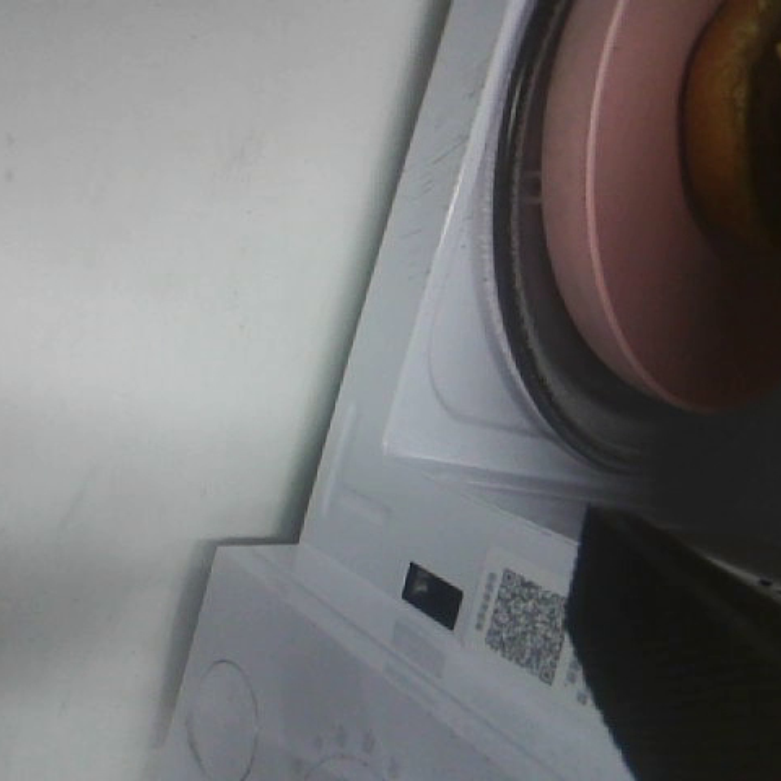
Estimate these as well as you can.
(1) In the gripper frame, how far must I translate up or down so I'm aligned with the round button @ (222,716), in millimeters?
Solution: It's 132 millimeters down.
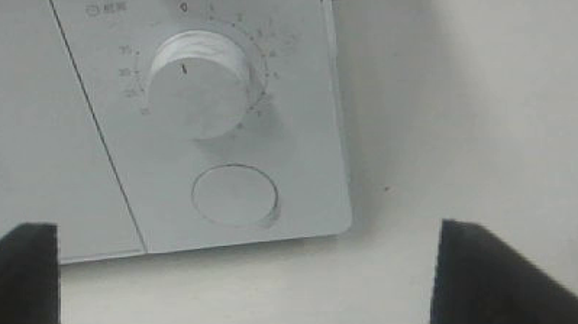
(2) In the gripper frame, how far must I translate up or down so I'm aligned with the microwave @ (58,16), in millimeters?
Solution: It's 4 millimeters up.
